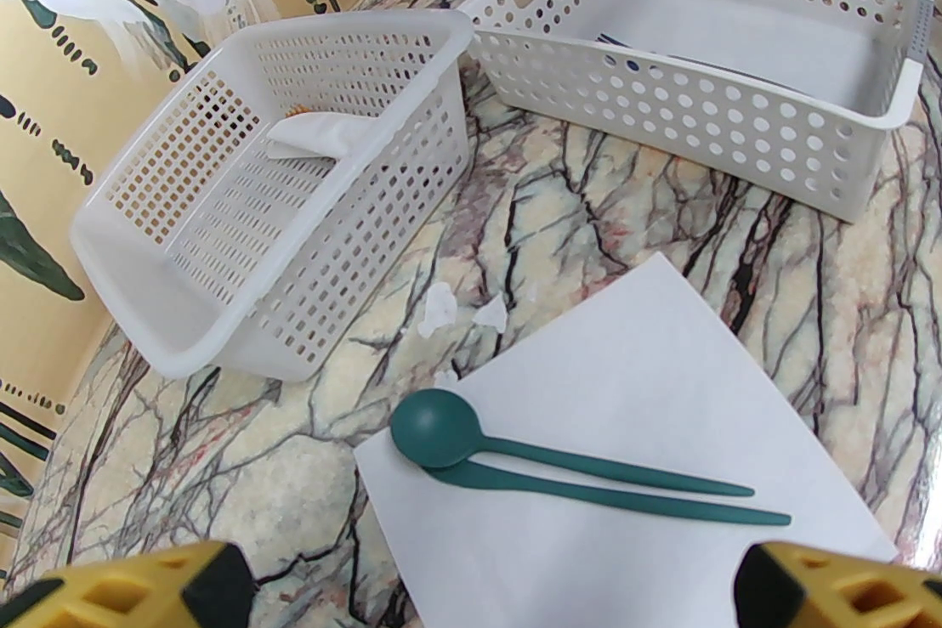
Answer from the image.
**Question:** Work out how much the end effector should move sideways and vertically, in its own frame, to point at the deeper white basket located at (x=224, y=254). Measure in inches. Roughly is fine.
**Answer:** left by 8in, down by 3in

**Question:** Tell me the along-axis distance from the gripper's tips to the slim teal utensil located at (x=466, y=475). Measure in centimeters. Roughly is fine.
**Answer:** about 14cm

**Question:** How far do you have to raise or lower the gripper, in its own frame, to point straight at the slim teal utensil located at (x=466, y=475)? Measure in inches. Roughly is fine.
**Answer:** down by 5in

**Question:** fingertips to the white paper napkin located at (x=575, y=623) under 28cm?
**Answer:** yes

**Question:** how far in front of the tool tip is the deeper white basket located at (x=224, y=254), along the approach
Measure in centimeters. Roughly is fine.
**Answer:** about 36cm

